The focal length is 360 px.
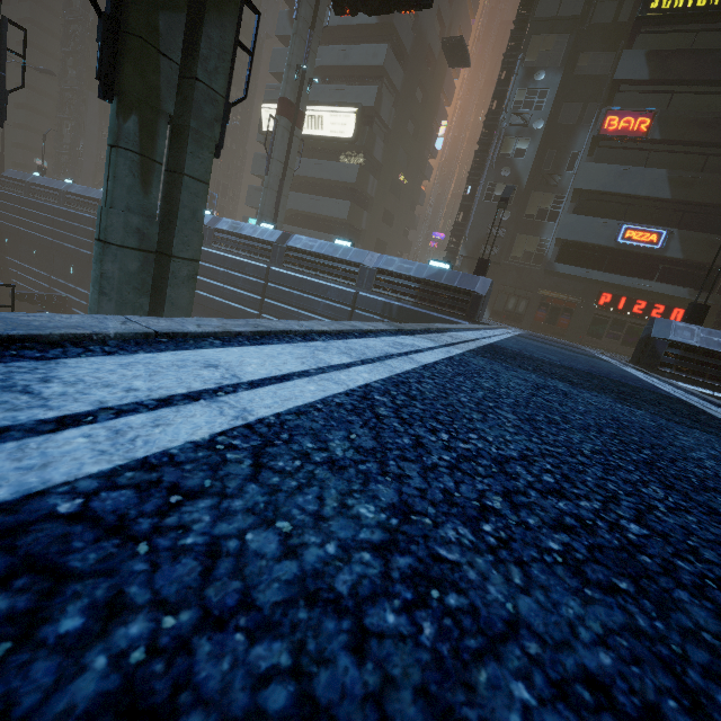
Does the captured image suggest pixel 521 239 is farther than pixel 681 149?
Yes

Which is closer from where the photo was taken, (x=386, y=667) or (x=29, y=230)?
(x=386, y=667)

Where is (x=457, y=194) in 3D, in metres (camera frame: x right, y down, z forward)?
(17.22, -29.37, 63.72)

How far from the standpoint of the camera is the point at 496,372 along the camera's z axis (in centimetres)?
317

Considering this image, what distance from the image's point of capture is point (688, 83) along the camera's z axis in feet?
64.5

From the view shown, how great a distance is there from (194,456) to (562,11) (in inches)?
1350

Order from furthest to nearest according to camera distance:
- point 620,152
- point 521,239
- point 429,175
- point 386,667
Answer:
1. point 429,175
2. point 521,239
3. point 620,152
4. point 386,667

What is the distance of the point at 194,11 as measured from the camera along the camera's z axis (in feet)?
23.6

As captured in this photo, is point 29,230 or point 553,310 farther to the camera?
point 29,230

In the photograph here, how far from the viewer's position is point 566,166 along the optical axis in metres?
24.8

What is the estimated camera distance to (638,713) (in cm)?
50

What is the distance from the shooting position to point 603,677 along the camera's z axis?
0.55m

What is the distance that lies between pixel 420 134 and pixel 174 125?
37.5 m

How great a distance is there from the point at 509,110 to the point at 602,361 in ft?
74.7

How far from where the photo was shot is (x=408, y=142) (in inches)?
1441

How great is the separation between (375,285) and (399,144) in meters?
24.3

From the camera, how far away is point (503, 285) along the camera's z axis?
27.3 metres

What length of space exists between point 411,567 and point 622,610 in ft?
1.40

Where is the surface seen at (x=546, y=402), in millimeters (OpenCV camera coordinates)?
(1267, 287, 2449)

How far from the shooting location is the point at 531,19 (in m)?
23.6

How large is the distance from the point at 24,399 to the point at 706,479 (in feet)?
8.52

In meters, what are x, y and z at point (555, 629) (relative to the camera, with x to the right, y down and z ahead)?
(0.33, 0.46, 0.61)

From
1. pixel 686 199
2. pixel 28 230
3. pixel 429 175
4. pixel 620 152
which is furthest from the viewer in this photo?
pixel 429 175
